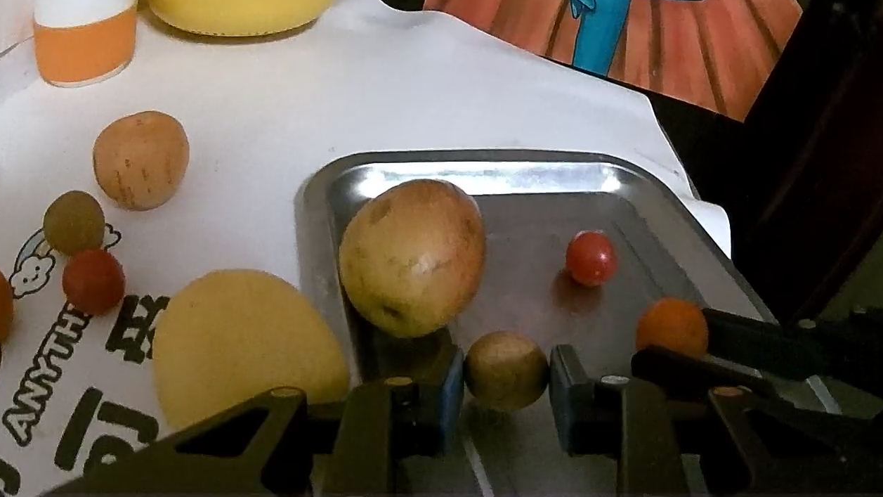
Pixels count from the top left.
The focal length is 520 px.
In the photo, the orange-and-white cup appears, relative to the brown-green round fruit seen at (506, 365), more to the left.
Distance to the camera of the brown-green round fruit seen at (506, 365), compared with the tiny red cherry tomato seen at (592, 261): closer.
The tiny red cherry tomato seen at (592, 261), compared to the orange-and-white cup, appears on the right side in the image.
toward the brown-green round fruit seen at (506, 365), the camera-relative depth direction for the orange-and-white cup: closer
The vertical direction in the picture that takes the tiny red cherry tomato seen at (592, 261) to the orange-and-white cup is up.
Toward the brown-green round fruit seen at (506, 365), the tiny red cherry tomato seen at (592, 261) must move in the image in this vertical direction: down.
